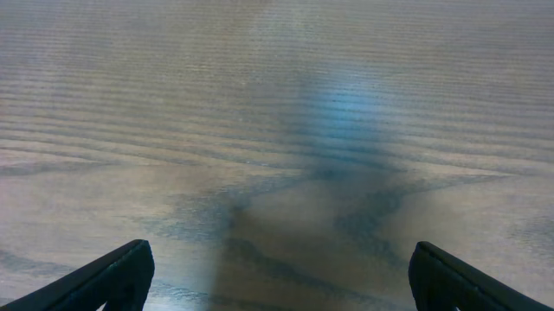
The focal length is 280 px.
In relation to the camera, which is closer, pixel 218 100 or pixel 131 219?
pixel 131 219

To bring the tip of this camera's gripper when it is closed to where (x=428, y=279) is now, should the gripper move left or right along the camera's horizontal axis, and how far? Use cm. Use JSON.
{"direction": "right", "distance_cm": 4.6}

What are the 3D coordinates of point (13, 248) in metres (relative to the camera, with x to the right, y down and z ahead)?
(-0.155, 0.054, 0.163)

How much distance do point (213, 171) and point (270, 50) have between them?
10.5cm

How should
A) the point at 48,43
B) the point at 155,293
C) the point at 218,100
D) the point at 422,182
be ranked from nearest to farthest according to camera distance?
the point at 155,293, the point at 422,182, the point at 218,100, the point at 48,43

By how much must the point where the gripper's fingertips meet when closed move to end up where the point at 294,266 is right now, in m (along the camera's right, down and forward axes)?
(0.010, 0.028, 0.062)

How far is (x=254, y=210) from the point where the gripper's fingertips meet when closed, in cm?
7.6

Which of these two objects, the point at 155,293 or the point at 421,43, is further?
the point at 421,43

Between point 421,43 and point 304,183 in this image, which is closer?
point 304,183

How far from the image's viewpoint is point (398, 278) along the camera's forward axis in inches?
6.07

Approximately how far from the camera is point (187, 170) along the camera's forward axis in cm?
18.0

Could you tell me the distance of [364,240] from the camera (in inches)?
6.38

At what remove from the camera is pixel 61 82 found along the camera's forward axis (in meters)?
0.21

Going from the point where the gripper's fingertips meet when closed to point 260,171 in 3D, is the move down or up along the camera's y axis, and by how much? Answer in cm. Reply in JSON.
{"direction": "up", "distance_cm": 2.4}

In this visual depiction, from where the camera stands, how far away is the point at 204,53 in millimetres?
217

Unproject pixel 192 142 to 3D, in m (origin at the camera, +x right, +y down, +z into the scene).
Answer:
(-0.058, -0.009, 0.188)

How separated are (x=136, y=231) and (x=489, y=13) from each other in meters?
0.31

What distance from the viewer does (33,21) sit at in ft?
0.76

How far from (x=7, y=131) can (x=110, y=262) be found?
190mm

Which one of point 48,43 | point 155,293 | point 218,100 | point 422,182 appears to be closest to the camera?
point 155,293

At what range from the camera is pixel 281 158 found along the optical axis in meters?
0.18

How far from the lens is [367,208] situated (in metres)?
0.17

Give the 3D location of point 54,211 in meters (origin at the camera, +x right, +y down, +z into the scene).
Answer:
(-0.138, 0.034, 0.171)

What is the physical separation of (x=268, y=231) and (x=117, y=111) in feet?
0.45

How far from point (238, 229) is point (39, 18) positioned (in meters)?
0.25

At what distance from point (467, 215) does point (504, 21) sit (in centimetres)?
17.3

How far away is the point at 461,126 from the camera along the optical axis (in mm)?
190
